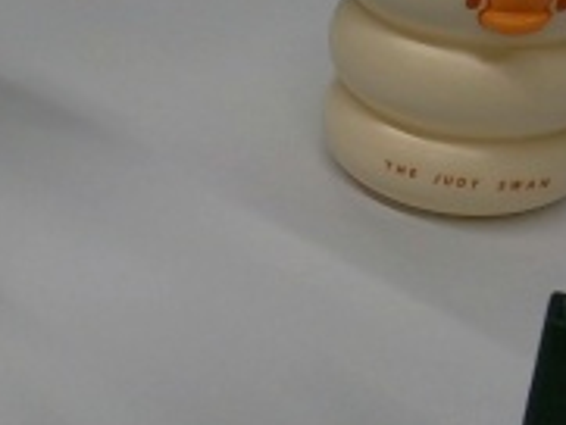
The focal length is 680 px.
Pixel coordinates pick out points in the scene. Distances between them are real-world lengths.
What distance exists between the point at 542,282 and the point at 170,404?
127mm

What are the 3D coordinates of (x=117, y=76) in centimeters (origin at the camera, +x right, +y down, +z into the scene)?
(-8.6, -7.1, 34.9)

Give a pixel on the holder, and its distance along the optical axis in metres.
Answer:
[508,39], 0.217 metres

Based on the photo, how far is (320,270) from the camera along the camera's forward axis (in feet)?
0.789

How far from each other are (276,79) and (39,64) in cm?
13.1

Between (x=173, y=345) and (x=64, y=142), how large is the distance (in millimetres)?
134

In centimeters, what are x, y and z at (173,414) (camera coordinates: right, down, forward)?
(-3.1, 5.8, 19.0)

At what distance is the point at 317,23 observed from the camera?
39.8 cm

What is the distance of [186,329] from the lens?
21.6 cm

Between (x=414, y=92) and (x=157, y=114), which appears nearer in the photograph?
(x=414, y=92)

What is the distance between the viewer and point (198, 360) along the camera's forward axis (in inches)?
8.13

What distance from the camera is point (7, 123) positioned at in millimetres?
314

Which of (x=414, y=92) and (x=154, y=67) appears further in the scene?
(x=154, y=67)

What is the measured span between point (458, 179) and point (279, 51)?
0.511 ft

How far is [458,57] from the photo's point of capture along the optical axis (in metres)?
0.227

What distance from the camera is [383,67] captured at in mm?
240

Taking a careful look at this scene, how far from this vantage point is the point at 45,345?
0.680ft

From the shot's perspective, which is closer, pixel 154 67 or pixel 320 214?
pixel 320 214
